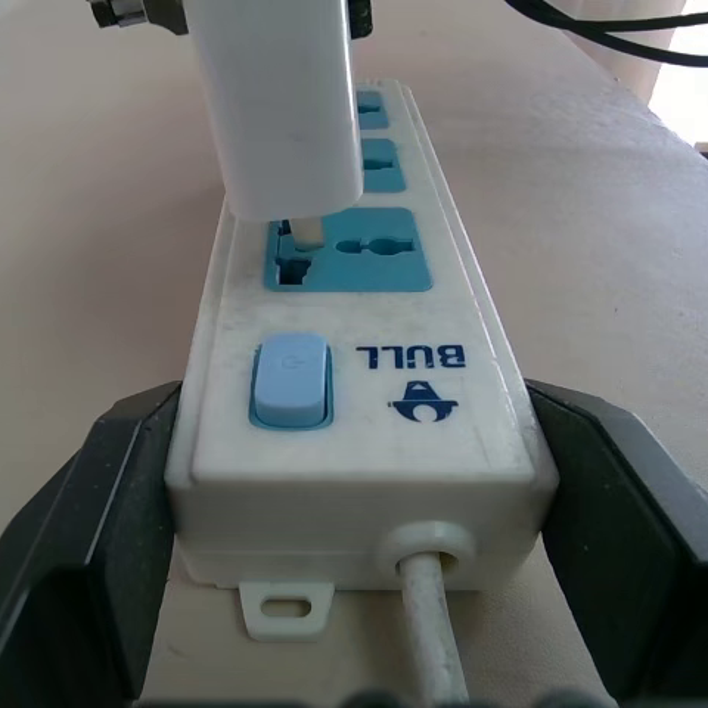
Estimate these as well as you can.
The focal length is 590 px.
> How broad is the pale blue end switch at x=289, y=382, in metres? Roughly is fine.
0.01 metres
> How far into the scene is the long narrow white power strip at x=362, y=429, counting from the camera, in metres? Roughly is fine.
0.09 metres
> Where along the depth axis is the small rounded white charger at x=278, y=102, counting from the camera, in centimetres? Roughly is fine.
8 centimetres
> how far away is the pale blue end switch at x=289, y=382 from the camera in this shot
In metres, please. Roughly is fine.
0.09 metres
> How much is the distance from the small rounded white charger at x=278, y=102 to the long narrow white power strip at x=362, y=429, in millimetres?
49 millimetres
